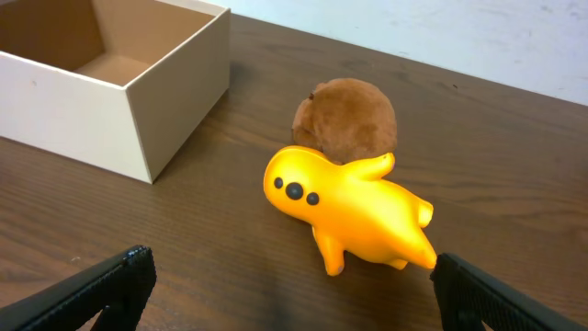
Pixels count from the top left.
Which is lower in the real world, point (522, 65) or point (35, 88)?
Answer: It's point (522, 65).
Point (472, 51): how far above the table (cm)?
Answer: It's 4.0 centimeters up.
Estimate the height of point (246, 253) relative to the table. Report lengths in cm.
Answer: It's 0.0 centimeters up.
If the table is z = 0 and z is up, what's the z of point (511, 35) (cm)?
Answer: Its height is 7.9 centimeters.
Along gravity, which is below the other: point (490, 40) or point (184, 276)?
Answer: Point (184, 276) is lower.
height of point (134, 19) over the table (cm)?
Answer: Its height is 6.3 centimeters.
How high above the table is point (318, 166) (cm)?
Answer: Its height is 6.7 centimeters.
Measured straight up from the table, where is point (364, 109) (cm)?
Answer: Its height is 7.7 centimeters.
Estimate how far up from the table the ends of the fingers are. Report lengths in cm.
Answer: The tips are 13.6 centimeters up.
